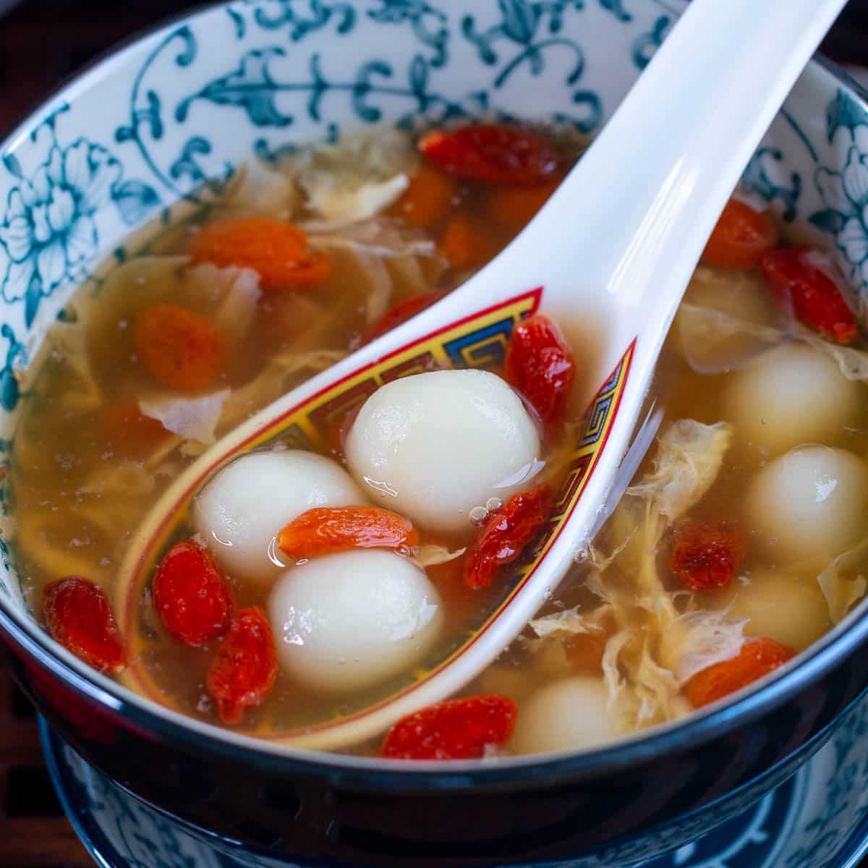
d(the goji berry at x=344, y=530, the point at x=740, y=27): 8.2cm.
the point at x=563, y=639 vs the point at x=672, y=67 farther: The point at x=672, y=67.
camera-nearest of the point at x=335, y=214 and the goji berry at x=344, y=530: The goji berry at x=344, y=530.
